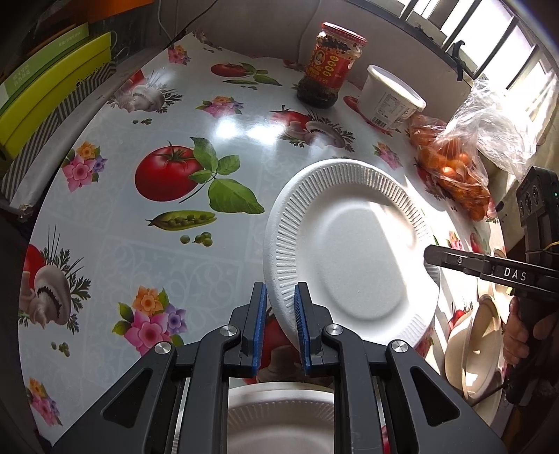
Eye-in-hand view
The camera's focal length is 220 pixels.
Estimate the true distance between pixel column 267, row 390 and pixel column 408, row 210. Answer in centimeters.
About 19.6 cm
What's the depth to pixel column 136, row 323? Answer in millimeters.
About 121 mm
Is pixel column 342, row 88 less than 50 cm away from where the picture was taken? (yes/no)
Yes
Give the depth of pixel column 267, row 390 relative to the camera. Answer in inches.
About 4.3 in
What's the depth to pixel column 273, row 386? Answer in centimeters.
About 11.6 cm
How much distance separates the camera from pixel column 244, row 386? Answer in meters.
About 0.115 m
